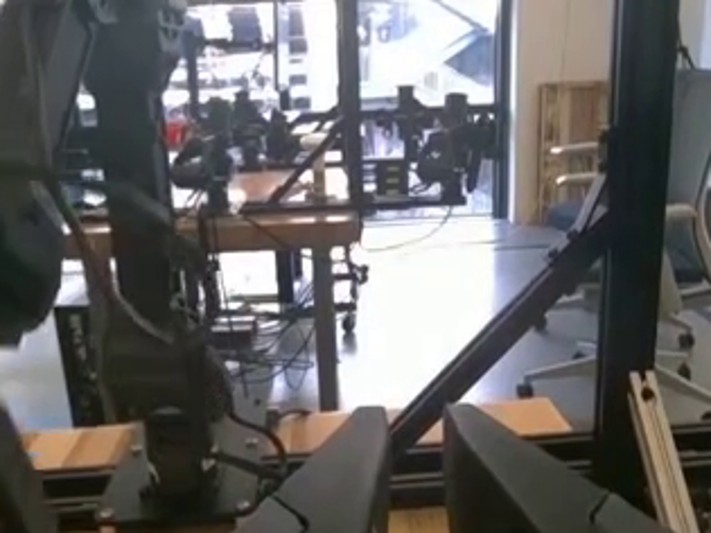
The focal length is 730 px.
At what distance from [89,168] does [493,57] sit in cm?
385.5

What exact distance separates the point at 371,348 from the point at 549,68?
2.025 metres

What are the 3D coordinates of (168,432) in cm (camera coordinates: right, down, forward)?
(-14.8, 13.1, 57.1)

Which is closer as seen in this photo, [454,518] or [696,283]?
[454,518]

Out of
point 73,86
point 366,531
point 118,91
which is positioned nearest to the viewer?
point 366,531

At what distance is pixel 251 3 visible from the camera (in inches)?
140.43

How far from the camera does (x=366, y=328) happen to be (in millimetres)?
3279

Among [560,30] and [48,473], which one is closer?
[48,473]

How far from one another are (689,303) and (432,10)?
2.289 metres

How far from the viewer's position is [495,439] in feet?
0.292

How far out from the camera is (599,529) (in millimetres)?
66

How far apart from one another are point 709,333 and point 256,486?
3.100 meters

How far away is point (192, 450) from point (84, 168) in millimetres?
233

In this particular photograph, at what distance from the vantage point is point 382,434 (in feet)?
0.301

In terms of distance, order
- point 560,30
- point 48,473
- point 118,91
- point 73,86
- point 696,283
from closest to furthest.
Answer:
1. point 73,86
2. point 118,91
3. point 48,473
4. point 696,283
5. point 560,30

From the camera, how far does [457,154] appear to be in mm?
2001

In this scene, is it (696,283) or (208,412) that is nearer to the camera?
(208,412)

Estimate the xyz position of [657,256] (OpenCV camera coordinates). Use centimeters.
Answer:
(22.6, -0.7, 54.7)

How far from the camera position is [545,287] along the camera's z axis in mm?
562

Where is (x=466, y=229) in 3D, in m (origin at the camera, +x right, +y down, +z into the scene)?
(0.692, -0.228, 4.602)

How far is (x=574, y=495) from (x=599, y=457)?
22.53 inches

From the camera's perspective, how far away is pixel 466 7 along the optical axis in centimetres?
403.7

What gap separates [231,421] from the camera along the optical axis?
63.8 centimetres
